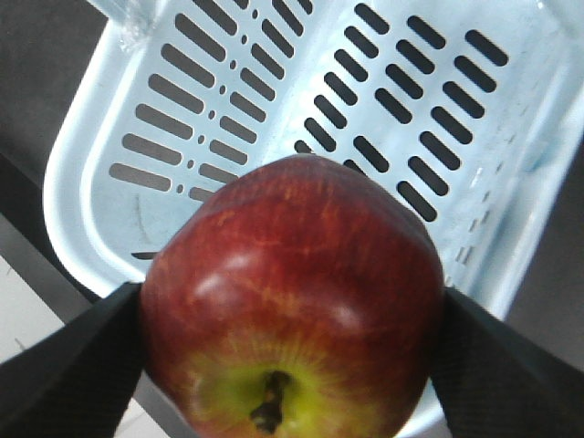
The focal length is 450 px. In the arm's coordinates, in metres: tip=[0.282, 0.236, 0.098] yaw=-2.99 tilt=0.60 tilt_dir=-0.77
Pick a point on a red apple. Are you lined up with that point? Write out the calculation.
Red apple: pixel (292, 292)
Going straight down, the gripper lands at: (294, 322)
Offset right in the picture ≈ 0.011 m
Offset up in the picture ≈ 0.011 m
Picture right, in the arm's axes = (cos(yaw), sin(yaw)) = (cos(-2.99), sin(-2.99)) = (-0.989, -0.151)
Picture up, in the arm's axes = (-sin(yaw), cos(yaw)) = (0.151, -0.989)
Move = offset right × picture right + offset up × picture up = 0.011 × (-0.989, -0.151) + 0.011 × (0.151, -0.989) = (-0.009, -0.013) m
Target = tip + move = (0.282, 0.236) + (-0.009, -0.013) = (0.273, 0.223) m
Length of the move = √((-0.009)² + (-0.013)²) = 0.016 m
Lined up (within 0.02 m)? 0.016 < 0.02, so yes
